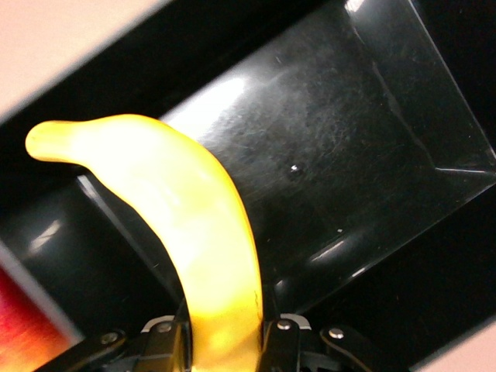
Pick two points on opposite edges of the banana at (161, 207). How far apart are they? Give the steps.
Real span ≈ 10.9 cm
Opposite edges: (95, 120), (260, 337)
Apparent span = sqrt((260 - 95)^2 + (337 - 120)^2) = 273 px
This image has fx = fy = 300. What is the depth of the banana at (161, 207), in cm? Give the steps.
Depth = focal length * real span / apparent span = 300 * 10.9 / 273 = 12.0 cm
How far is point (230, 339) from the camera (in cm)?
11.9
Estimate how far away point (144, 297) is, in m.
0.230
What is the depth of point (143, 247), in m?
0.255
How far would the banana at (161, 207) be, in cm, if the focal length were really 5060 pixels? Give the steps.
Depth = focal length * real span / apparent span = 5060 * 10.9 / 273 = 202.0 cm
